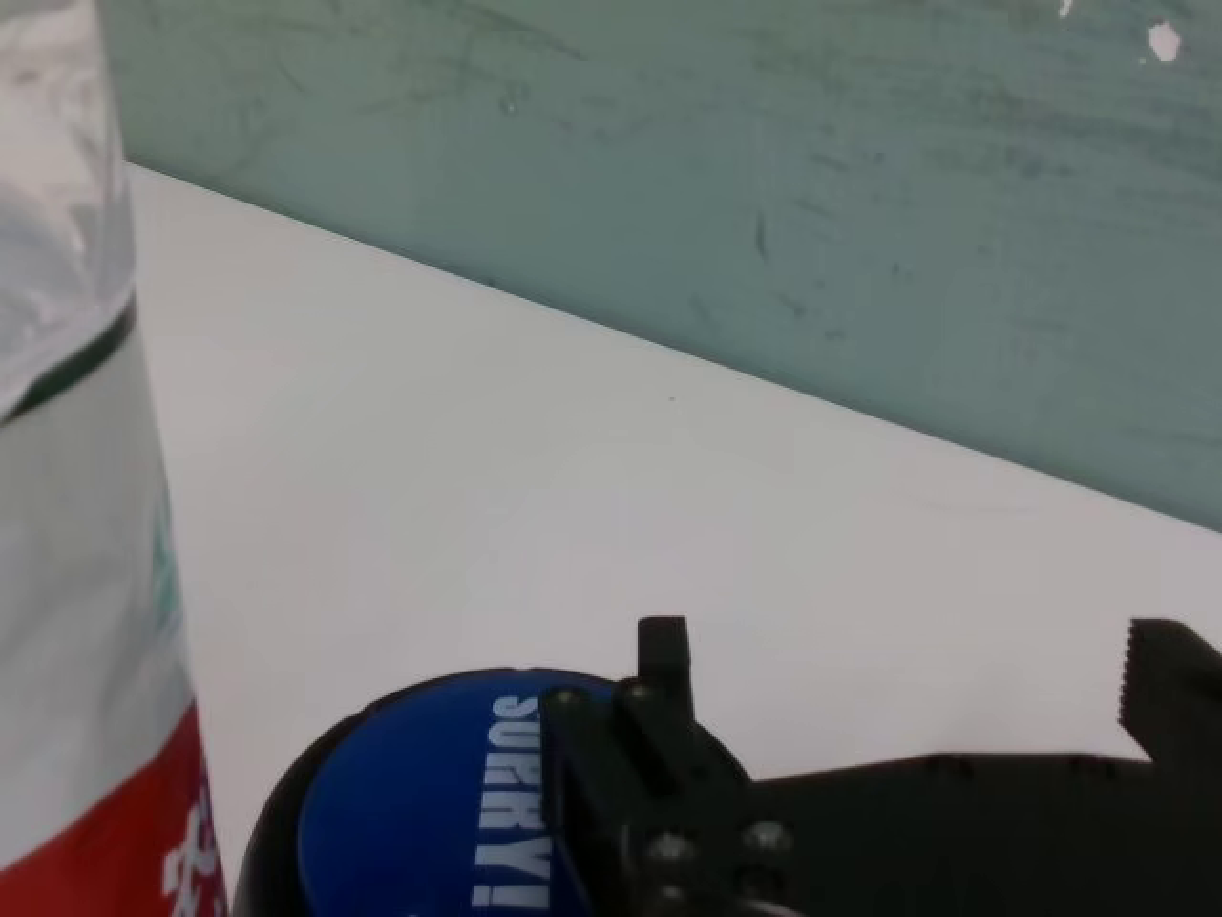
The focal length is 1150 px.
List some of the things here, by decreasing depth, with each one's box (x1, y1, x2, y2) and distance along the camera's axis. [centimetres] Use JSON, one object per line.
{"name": "round blue black container", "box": [235, 671, 613, 917], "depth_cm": 16.7}
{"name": "clear plastic bottle", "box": [0, 0, 225, 917], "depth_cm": 9.6}

